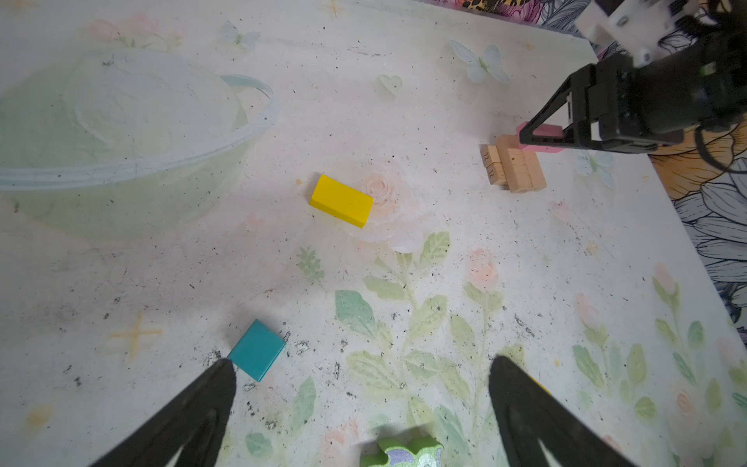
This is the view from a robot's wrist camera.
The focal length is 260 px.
The physical width of the teal block at pixel x=260, y=346 comes out to 1.1 inches.
The breadth of the yellow cube is about 1.3 inches.
Measured in 3D, the distance from the green owl block at pixel x=424, y=451 to the teal block at pixel x=260, y=346 is 6.2 inches.
At its longest, the yellow cube measures roughly 2.4 inches.
In the comparison between the yellow cube and the teal block at pixel x=260, y=346, the closer to the camera is the teal block.
